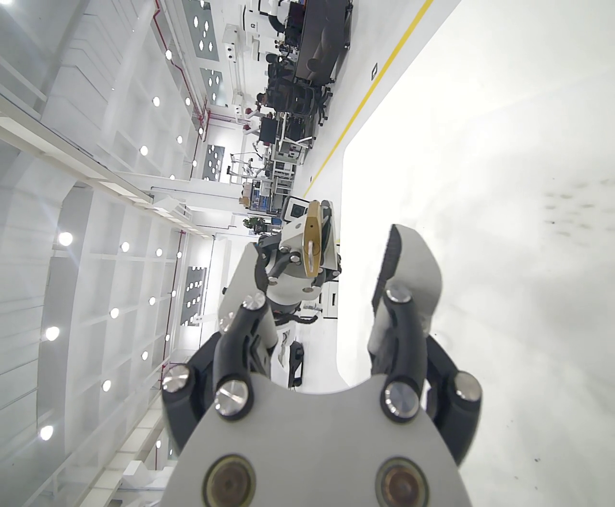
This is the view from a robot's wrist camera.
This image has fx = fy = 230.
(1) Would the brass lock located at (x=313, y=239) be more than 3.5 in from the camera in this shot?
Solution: Yes.
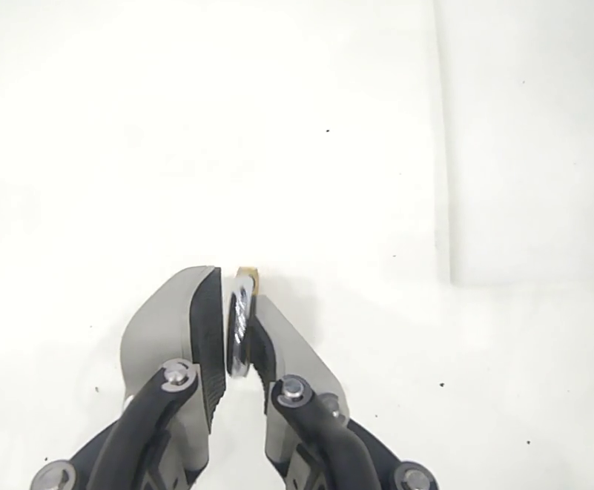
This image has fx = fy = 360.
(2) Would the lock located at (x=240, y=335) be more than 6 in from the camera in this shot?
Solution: No.
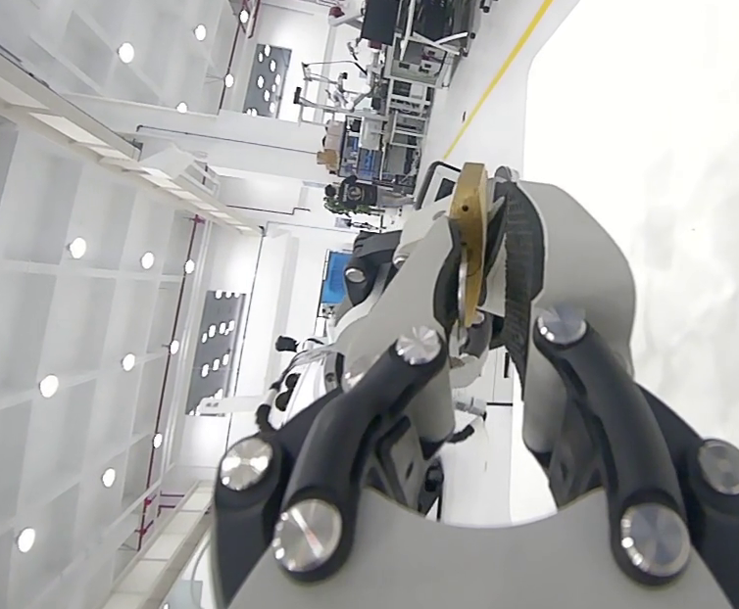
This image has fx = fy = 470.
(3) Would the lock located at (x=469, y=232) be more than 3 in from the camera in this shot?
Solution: Yes.
